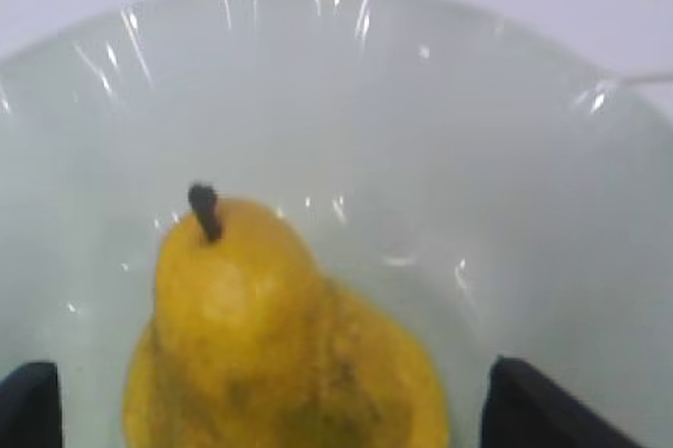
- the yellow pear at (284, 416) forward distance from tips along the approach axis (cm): 1.5
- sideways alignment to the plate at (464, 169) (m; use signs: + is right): 0.054
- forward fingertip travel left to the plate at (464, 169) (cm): 10.0
